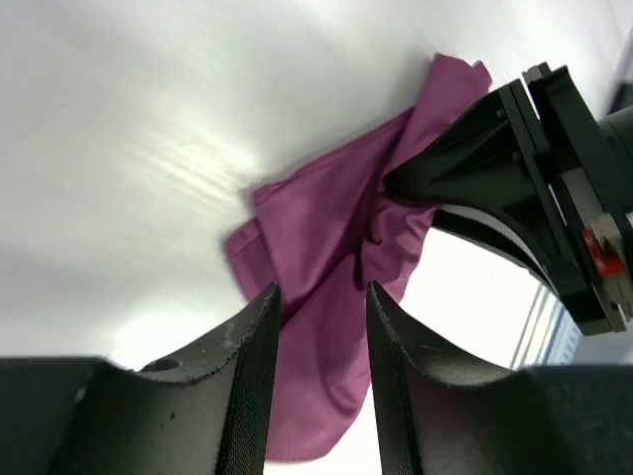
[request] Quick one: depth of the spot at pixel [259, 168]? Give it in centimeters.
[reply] About 19.5 cm
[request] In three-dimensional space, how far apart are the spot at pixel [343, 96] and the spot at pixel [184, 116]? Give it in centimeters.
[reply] About 8.9 cm
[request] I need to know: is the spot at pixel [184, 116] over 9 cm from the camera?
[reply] Yes
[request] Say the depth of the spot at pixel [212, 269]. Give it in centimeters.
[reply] About 18.8 cm
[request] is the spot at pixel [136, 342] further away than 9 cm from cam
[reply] Yes
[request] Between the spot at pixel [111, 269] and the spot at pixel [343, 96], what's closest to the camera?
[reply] The spot at pixel [111, 269]
